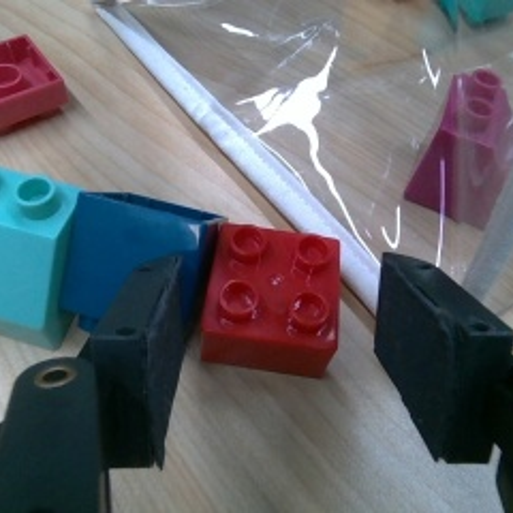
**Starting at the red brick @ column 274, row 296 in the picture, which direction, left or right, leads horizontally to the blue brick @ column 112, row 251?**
left

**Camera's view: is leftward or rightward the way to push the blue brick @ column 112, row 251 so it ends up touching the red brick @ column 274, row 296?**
rightward

